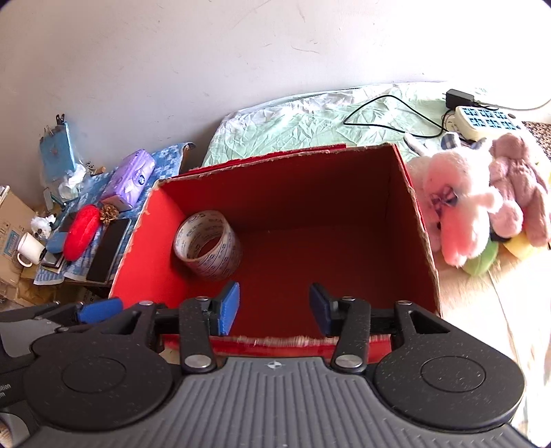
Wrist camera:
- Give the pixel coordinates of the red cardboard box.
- (x=310, y=179)
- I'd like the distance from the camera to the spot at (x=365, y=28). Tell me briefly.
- About 18.0 inches.
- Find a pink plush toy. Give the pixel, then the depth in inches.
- (x=458, y=210), 8.1 inches
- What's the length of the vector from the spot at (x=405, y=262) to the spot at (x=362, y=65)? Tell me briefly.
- Roughly 21.2 inches.
